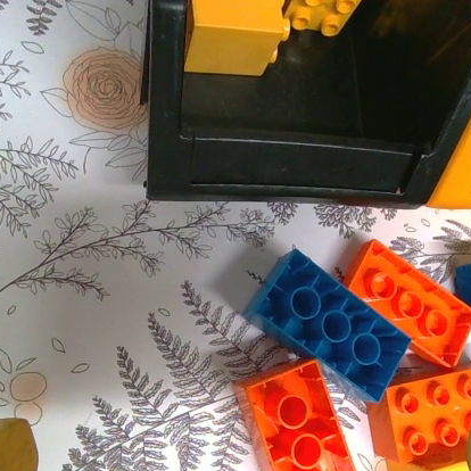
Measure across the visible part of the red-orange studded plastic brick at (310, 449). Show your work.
True span ≈ 3.4 cm
Opposite edges: (261, 467), (343, 439)
Span in the image = √((343 − 261)² + (467 − 439)²) = 87 px
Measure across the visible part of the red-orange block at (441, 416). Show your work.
True span ≈ 3.5 cm
Opposite edges: (432, 376), (452, 461)
Span in the image = √((452 − 432)² + (461 − 376)²) = 87 px
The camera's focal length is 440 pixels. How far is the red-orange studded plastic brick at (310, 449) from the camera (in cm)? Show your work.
Depth = focal length × true span / span in the image = 440 × 3.4 / 87 = 17.2 cm
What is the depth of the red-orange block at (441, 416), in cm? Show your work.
Depth = focal length × true span / span in the image = 440 × 3.5 / 87 = 17.7 cm
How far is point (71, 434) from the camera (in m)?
0.17
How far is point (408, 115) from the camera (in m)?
0.19
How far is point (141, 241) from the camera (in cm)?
18.7
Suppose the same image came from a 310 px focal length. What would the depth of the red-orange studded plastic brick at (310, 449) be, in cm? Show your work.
Depth = focal length × true span / span in the image = 310 × 3.4 / 87 = 12.1 cm
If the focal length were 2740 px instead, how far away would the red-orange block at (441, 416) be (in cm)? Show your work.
Depth = focal length × true span / span in the image = 2740 × 3.5 / 87 = 110.2 cm
